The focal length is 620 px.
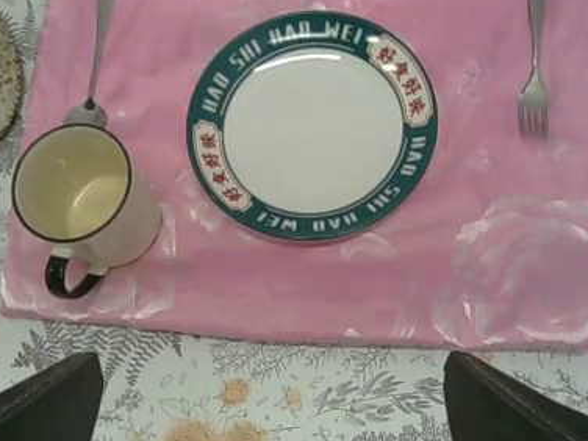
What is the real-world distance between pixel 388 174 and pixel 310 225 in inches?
2.91

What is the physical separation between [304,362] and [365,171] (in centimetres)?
15.8

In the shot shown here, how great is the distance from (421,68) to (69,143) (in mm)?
280

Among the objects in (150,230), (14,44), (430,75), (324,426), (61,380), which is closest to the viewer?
(61,380)

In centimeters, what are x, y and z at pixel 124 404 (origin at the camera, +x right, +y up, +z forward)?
(-13.2, -14.3, 46.4)

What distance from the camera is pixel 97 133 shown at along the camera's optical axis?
44.4cm

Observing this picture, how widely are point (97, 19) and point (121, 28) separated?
0.083 feet

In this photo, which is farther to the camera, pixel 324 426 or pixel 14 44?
pixel 14 44

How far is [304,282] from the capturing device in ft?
1.552

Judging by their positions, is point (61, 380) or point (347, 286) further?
point (347, 286)

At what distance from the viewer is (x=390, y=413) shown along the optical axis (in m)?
0.446

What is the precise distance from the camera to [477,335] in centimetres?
44.7

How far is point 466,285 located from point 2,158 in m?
0.410

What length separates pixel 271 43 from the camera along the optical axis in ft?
1.765

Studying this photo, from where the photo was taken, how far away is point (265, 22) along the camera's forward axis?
0.538m

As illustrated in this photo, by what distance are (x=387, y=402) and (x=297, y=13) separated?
0.328 meters

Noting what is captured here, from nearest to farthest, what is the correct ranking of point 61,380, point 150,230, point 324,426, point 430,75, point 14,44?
point 61,380, point 324,426, point 150,230, point 430,75, point 14,44

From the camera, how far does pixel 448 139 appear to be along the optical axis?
504mm

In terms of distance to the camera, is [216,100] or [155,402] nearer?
[155,402]

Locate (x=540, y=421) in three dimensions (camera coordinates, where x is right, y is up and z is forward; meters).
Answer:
(0.040, -0.033, 0.098)

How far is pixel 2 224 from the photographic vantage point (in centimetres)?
52.3

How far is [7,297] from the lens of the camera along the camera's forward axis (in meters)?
0.485

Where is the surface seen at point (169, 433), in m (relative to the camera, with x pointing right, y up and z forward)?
(-0.095, -0.163, 0.454)
